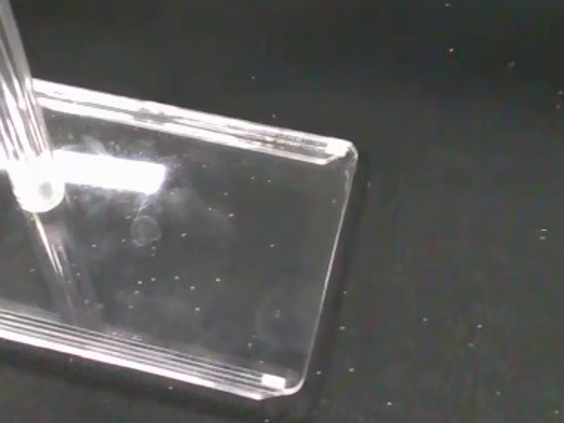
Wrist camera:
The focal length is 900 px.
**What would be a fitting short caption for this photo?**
Clear plastic base and rod on black

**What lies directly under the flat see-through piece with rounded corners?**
a dark surface

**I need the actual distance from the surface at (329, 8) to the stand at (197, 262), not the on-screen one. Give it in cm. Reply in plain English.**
Close to 12.7 centimeters.

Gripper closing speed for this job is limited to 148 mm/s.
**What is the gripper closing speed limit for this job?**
148 mm/s

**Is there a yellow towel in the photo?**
no

